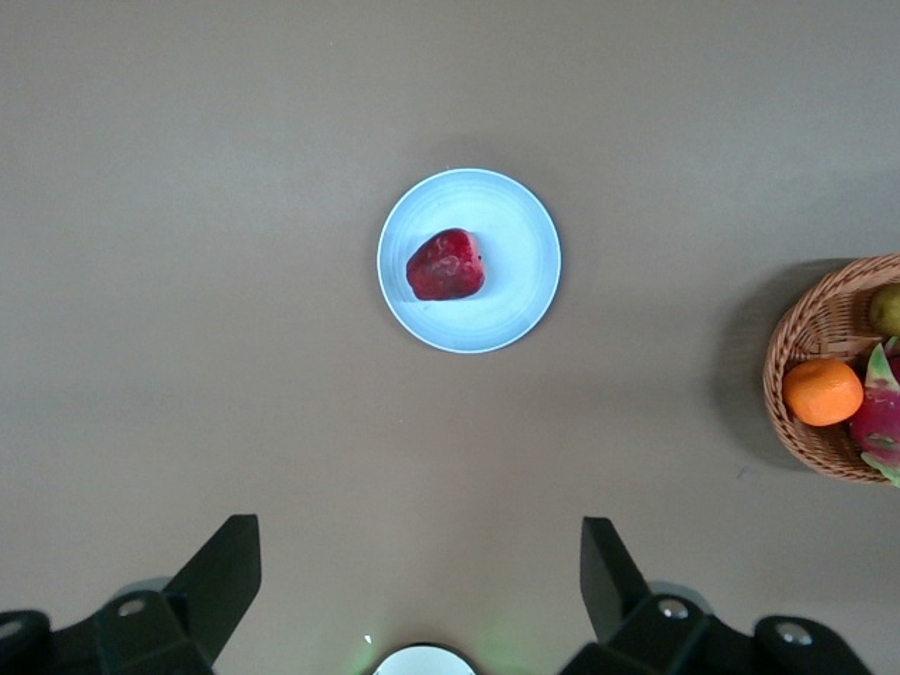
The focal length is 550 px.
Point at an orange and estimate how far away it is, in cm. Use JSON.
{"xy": [823, 390], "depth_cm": 54.2}
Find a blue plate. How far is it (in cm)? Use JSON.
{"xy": [483, 203], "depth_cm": 59.9}
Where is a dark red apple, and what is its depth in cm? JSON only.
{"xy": [445, 270], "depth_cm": 54.9}
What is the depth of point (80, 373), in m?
0.660
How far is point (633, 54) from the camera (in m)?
0.567
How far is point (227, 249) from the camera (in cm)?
62.4
